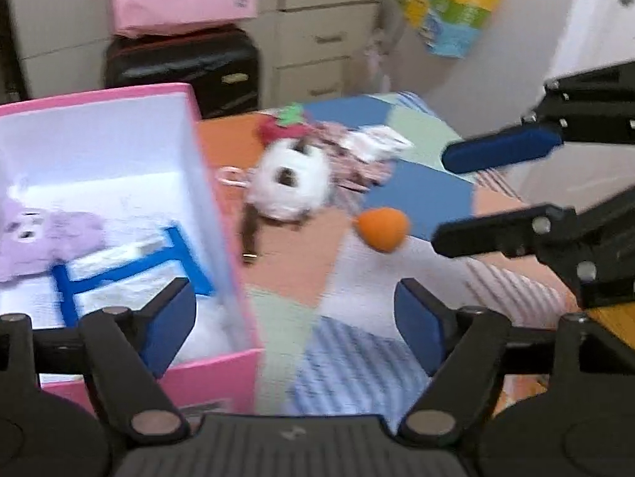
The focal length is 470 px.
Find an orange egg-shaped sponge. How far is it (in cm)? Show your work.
Pixel: (384, 227)
Edge pixels: (358, 215), (404, 238)
Span in pixels = √((404 - 358)² + (238 - 215)²) = 51 px
Physical span ≈ 4.8 cm
Depth = focal length × physical span / span in pixels = 470 × 4.8 / 51 = 44.2 cm
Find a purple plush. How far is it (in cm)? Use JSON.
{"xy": [35, 239], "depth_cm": 35.2}
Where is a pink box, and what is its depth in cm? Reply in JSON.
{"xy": [119, 154], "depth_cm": 45.3}
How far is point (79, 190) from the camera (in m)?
0.453
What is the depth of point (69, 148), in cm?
42.9
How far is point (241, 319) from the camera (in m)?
0.271
